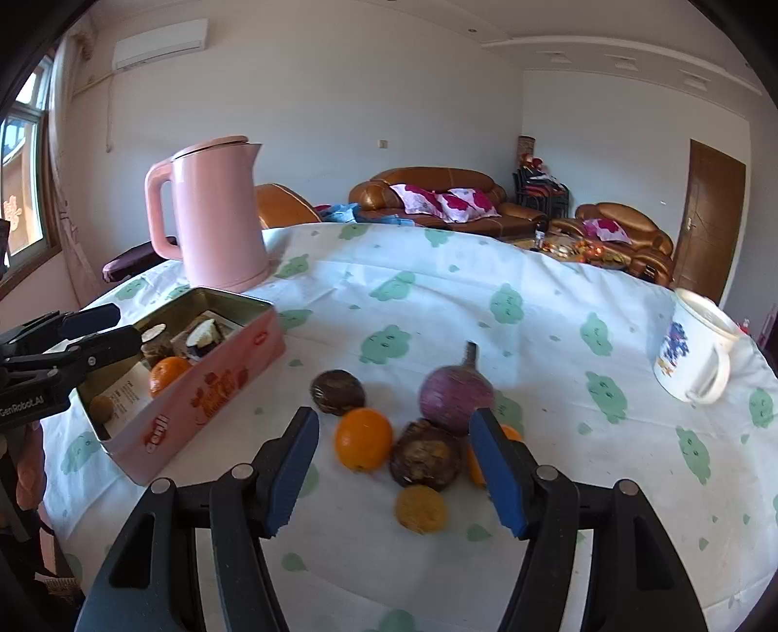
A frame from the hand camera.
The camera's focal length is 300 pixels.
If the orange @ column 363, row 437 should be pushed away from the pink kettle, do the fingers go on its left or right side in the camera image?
left
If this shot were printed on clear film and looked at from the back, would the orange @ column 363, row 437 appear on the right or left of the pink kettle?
left
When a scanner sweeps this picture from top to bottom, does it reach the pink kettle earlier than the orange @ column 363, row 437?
yes
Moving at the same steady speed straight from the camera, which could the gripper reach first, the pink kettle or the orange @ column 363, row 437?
the orange
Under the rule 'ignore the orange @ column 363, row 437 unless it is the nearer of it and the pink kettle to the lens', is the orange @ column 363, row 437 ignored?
no
